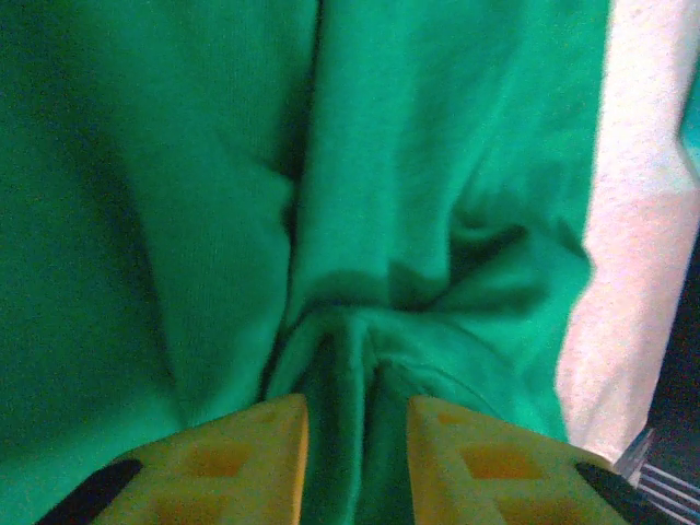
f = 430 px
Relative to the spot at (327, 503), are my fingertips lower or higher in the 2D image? Higher.
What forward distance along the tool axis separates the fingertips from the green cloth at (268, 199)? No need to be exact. 3 cm.
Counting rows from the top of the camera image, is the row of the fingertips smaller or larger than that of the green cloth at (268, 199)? Larger.
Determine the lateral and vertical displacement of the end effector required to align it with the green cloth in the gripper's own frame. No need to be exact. 2 cm left and 4 cm up.
